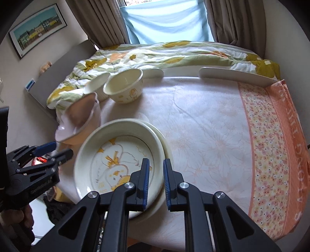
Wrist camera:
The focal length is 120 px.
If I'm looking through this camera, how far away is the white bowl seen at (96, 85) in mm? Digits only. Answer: 368
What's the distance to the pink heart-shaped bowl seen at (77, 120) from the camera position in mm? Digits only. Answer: 322
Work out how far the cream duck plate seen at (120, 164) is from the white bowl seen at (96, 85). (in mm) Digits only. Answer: 324
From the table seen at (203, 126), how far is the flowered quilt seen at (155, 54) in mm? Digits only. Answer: 886
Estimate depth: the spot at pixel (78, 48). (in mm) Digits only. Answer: 930
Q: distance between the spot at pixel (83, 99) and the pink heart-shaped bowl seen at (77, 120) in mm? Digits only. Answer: 76
